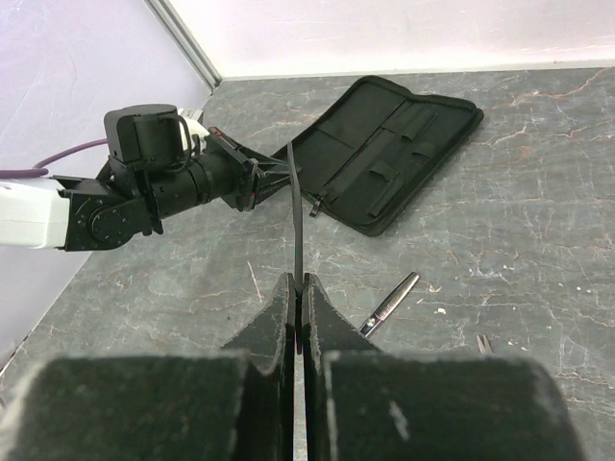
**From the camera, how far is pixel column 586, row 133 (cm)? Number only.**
40.4

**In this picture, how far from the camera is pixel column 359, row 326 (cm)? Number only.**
39.3

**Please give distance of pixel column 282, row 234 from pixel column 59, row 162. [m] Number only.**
0.454

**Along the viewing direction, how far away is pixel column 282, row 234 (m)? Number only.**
0.507

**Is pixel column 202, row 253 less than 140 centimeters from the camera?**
Yes.

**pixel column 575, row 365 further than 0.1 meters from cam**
Yes.

